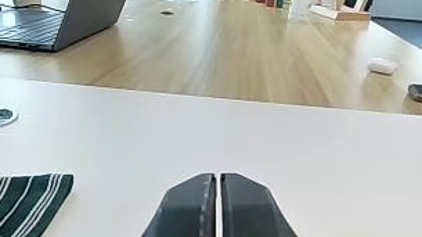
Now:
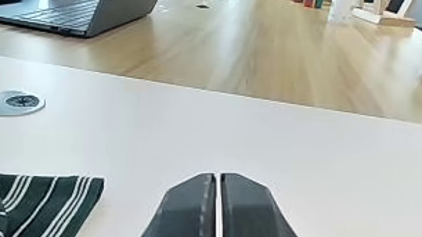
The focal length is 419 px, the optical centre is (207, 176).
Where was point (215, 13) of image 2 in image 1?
[179, 18]
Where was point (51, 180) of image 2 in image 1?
[28, 179]
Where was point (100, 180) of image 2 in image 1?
[70, 176]
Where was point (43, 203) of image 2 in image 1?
[22, 197]
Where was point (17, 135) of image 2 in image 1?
out of view
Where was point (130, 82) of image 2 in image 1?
[97, 91]
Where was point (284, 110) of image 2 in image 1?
[238, 107]
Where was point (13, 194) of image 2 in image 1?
out of view
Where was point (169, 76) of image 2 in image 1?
[134, 83]
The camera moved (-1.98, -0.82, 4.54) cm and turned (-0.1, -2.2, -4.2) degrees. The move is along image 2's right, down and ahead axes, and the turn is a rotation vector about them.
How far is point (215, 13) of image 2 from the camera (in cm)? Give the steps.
In image 1: (179, 18)
Lens distortion: small
Corrected for the turn = (179, 18) rotated by (0.1, 2.2, 4.2) degrees = (207, 16)
Disparity in x = 207 - 215 = -8 px, too small to triangulate
Depth by eye ≈ 109.8 cm
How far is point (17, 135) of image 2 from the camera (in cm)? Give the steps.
In image 1: out of view, so can't triangulate
Depth by eye ≈ 32.3 cm
